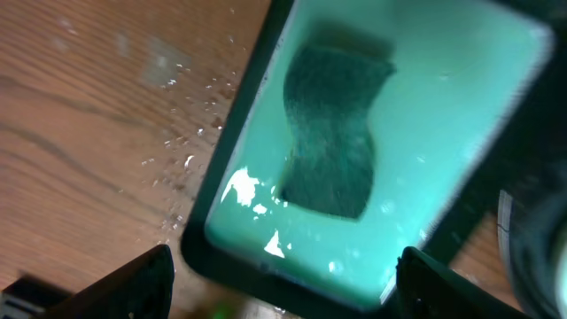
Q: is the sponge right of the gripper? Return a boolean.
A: True
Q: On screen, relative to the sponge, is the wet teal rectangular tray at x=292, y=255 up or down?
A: down
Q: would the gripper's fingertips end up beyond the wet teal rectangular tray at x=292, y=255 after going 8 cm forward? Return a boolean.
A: False
